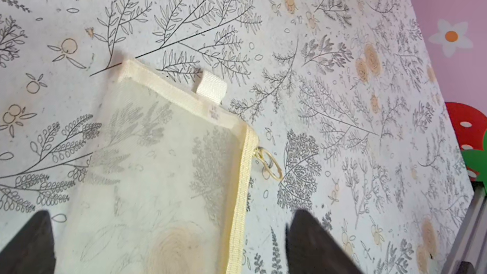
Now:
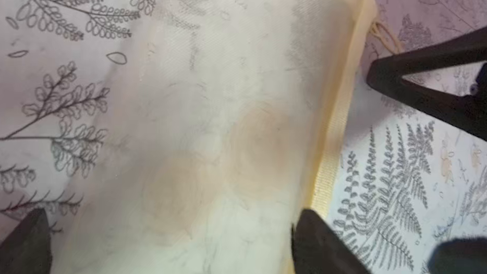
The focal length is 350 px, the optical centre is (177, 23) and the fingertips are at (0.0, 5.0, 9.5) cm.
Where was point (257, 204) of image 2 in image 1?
out of view
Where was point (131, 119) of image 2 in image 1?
[71, 263]
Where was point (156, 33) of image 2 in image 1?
[87, 193]
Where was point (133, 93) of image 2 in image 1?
[72, 242]
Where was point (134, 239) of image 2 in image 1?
out of view
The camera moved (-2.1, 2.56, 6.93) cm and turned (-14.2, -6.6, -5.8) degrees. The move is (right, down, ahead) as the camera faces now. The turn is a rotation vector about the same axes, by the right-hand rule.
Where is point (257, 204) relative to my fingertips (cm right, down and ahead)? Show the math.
Match in image 1: out of view, so can't triangulate
Estimated depth ≈ 13.7 cm
Right of the camera ≈ 3.1 cm
Down from the camera ≈ 6.6 cm
From the fingertips = (right, down, depth) - fingertips = (3.1, 6.6, 13.7) - (0.0, 5.0, 9.5) = (3.1, 1.6, 4.2) cm
Between the fingers? no
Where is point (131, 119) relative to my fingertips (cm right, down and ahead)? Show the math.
Match in image 1: (71, 263)
Lens distortion: small
Corrected for the turn = (71, 263) rotated by (14.2, 6.6, 5.8) degrees = (107, 140)
Parallax in x = 107 - 131 = -24 px
Pixels from centre = 107 - 177 = -70 px
Depth = (focal length · move right - pixels from centre · move ahead) / parallax = (350 · (-2.1) - (-70) · 6.93) / (-24) = (-735 - (-485.1)) / (-24) = -249.9 / (-24) = 10.4 cm
Right of the camera ≈ -1.4 cm
Down from the camera ≈ 2.7 cm
From the fingertips = (right, down, depth) - fingertips = (-1.4, 2.7, 10.4) - (0.0, 5.0, 9.5) = (-1.4, -2.3, 0.9) cm
Between the fingers? no
